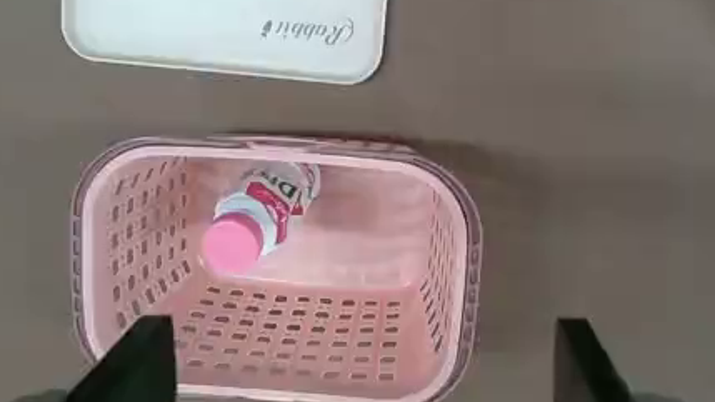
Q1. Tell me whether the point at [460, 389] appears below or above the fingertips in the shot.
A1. below

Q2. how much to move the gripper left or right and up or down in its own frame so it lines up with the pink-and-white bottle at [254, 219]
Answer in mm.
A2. left 100, down 58

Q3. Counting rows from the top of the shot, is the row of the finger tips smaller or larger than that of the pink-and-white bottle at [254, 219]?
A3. larger

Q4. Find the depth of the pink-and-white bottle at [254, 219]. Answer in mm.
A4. 452

